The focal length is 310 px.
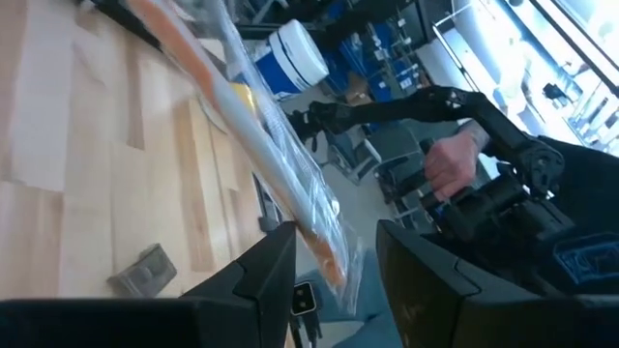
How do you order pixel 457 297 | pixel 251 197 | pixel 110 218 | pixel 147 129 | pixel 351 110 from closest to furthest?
pixel 457 297 → pixel 110 218 → pixel 147 129 → pixel 251 197 → pixel 351 110

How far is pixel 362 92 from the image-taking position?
5.57 m

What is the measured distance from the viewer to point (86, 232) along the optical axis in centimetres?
28.7

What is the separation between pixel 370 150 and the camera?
2964mm

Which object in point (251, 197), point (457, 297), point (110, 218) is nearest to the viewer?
point (457, 297)

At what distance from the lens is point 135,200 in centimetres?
34.8

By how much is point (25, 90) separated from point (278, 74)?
1.025 feet

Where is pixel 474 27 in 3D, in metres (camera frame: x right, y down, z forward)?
(2.666, -2.446, 5.078)

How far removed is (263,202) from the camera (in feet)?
1.93

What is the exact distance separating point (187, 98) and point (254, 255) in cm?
51.1

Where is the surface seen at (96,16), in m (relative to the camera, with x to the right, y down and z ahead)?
(-0.295, -0.220, 0.425)

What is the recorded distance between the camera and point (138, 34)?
0.48 m

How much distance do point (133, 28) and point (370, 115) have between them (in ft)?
1.62

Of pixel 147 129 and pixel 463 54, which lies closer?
pixel 147 129

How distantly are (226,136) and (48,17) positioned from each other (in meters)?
0.29

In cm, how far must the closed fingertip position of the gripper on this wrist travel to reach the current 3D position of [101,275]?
27.2

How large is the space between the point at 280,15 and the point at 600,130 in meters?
4.59

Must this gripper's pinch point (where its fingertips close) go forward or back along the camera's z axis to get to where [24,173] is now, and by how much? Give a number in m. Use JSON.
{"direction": "forward", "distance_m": 0.156}

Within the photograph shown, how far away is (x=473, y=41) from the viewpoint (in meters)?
5.10

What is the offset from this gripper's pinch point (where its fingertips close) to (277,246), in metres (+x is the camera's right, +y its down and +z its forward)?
(-0.019, -0.001, -0.028)

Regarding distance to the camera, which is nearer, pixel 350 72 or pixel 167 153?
pixel 167 153

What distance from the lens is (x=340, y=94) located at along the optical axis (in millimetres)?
5632

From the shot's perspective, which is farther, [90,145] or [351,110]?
[351,110]

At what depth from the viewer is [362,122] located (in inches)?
29.86

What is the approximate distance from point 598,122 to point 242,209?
18.144ft

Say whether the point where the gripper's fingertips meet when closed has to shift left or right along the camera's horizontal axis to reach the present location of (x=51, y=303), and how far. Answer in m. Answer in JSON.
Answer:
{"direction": "left", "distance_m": 0.039}

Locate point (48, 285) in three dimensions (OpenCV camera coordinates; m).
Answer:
(-0.207, 0.086, 0.244)
